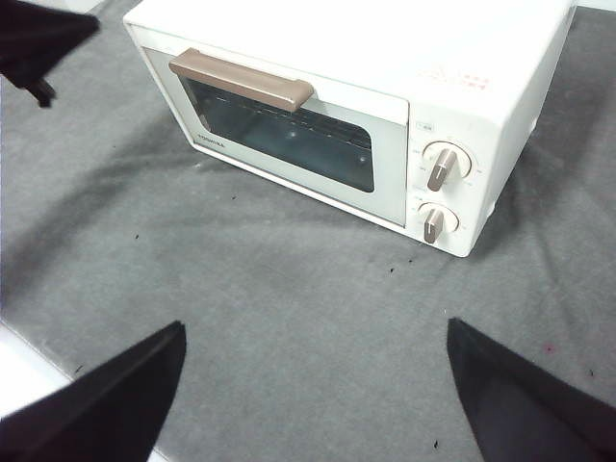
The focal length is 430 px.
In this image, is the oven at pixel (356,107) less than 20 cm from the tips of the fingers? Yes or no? No
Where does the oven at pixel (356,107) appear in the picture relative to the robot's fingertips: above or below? Above
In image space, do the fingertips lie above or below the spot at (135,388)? Above
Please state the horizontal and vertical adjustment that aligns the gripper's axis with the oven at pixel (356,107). Right: 3.1 cm / up: 3.9 cm
